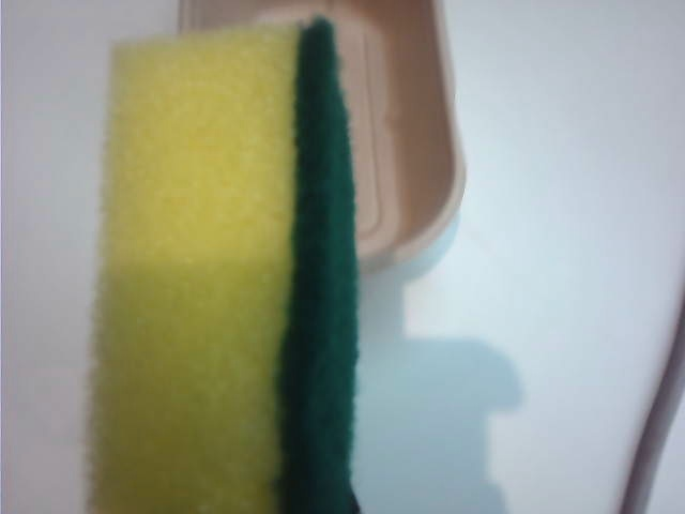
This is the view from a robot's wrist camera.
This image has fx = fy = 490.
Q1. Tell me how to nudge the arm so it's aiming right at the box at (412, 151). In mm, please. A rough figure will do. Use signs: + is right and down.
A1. [36, -2]

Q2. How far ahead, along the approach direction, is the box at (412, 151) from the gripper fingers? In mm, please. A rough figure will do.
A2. 165

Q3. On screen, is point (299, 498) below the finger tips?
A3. yes

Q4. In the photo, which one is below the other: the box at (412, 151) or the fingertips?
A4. the fingertips

